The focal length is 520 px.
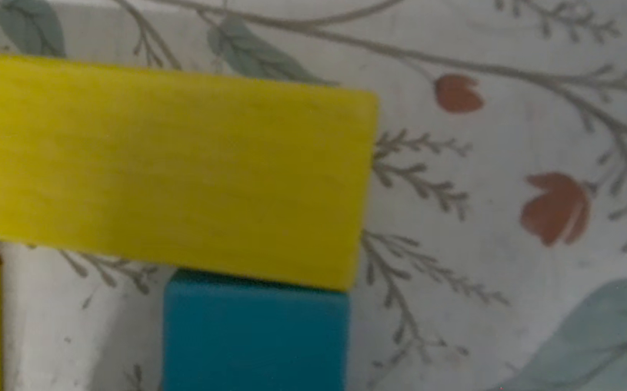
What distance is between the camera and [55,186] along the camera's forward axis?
7.8cm

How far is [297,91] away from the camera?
3.04 inches

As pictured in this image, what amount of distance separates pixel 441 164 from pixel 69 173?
6.2 centimetres

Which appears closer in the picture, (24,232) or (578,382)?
(24,232)

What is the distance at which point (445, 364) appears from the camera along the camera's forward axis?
0.323 ft

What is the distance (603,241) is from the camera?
96 mm

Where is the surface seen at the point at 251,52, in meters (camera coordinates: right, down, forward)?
(-0.012, -0.024, 0.090)

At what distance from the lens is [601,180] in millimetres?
95

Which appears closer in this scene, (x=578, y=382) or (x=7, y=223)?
(x=7, y=223)

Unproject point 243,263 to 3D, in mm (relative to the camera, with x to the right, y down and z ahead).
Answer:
(-12, 10, 81)

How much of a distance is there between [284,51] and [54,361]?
0.072 m

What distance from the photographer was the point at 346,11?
3.52 inches

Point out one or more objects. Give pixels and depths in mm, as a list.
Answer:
- crosswise yellow block [105,154]: 77 mm

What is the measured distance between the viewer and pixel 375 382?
0.099m

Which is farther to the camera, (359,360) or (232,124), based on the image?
(359,360)

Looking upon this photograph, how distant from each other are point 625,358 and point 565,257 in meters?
0.019

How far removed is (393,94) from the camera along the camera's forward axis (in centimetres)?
9.2

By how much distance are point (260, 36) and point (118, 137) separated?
0.098 ft
